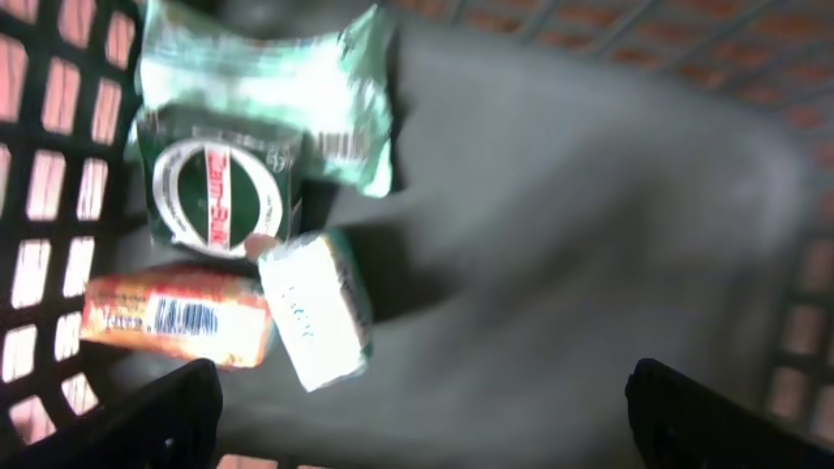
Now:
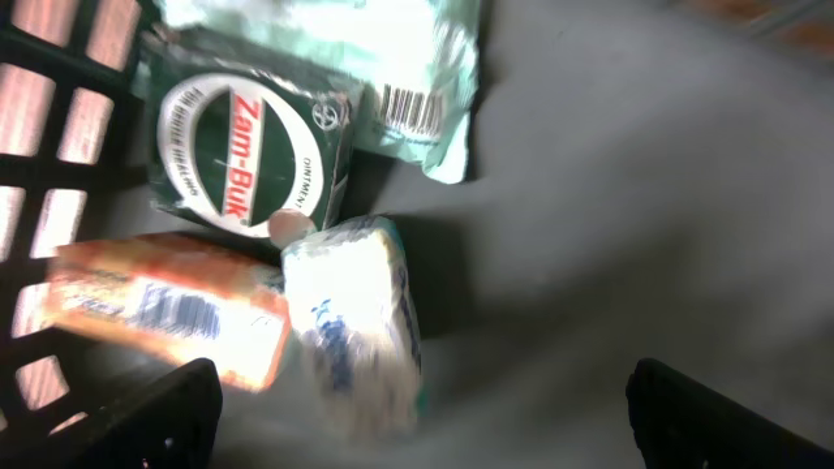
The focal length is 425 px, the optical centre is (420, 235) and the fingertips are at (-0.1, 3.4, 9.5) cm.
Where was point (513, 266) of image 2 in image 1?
[442, 253]
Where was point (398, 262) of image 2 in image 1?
[340, 256]
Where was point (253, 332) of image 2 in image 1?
[243, 324]
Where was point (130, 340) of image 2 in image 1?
[153, 343]
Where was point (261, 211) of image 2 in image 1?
[237, 237]
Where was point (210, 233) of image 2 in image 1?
[199, 260]
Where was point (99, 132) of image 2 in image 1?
[101, 191]
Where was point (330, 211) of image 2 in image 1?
[291, 230]
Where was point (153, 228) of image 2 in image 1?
[152, 262]
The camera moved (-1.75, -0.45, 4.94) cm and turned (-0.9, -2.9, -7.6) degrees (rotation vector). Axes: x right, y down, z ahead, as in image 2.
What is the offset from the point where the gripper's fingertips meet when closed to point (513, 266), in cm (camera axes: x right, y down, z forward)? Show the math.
Same point in image 1: (442, 253)
Lens distortion: small
Corrected for the turn = (442, 253) rotated by (0.9, 2.9, 7.6) degrees = (461, 251)
Parallax in x = 461 - 513 = -52 px
Pixels from centre = 461 - 420 = 41 px
Depth = (focal length × move right - pixels from centre × move ahead) / parallax = (425 × (-1.75) - 41 × 4.94) / (-52) = (-743.75 - 202.54) / (-52) = -946.29 / (-52) = 18.2 cm
Right of the camera = (x - centre x) × depth / focal length = (513 - 420) × 18.2 / 425 = 4.0 cm
Down from the camera = (y - centre y) × depth / focal length = (266 - 235) × 18.2 / 425 = 1.3 cm
From the fingertips = (right, down, depth) - fingertips = (4.0, 1.3, 18.2) - (-0.1, 3.4, 9.5) = (4.1, -2.1, 8.7) cm
Between the fingers? no
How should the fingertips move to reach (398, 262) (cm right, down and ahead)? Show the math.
Same point in image 1: (340, 256)
Lens distortion: small
Corrected for the turn = (340, 256) rotated by (0.9, 2.9, 7.6) degrees = (360, 240)
Parallax in x = 360 - 398 = -38 px
Pixels from centre = 360 - 420 = -60 px
Depth = (focal length × move right - pixels from centre × move ahead) / parallax = (425 × (-1.75) - (-60) × 4.94) / (-38) = (-743.75 - (-296.4)) / (-38) = -447.35 / (-38) = 11.8 cm
Right of the camera = (x - centre x) × depth / focal length = (398 - 420) × 11.8 / 425 = -0.6 cm
Down from the camera = (y - centre y) × depth / focal length = (262 - 235) × 11.8 / 425 = 0.7 cm
From the fingertips = (right, down, depth) - fingertips = (-0.6, 0.7, 11.8) - (-0.1, 3.4, 9.5) = (-0.5, -2.7, 2.3) cm
Between the fingers? no
